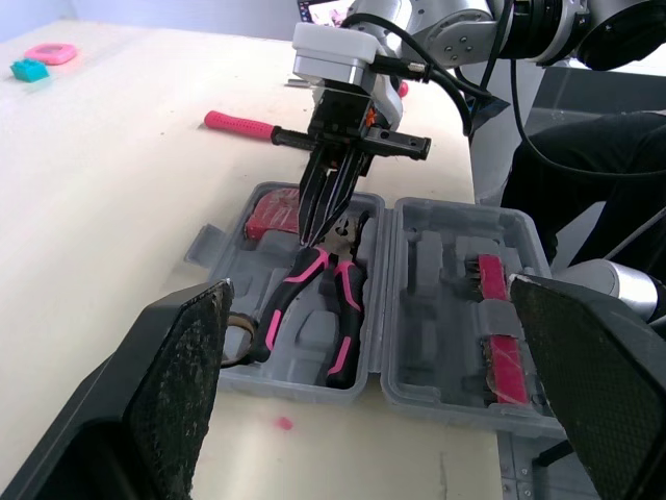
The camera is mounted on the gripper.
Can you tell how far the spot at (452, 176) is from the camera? 42 cm
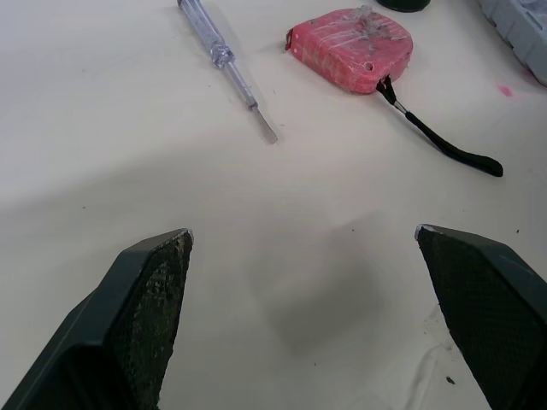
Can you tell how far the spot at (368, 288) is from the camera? 12 cm
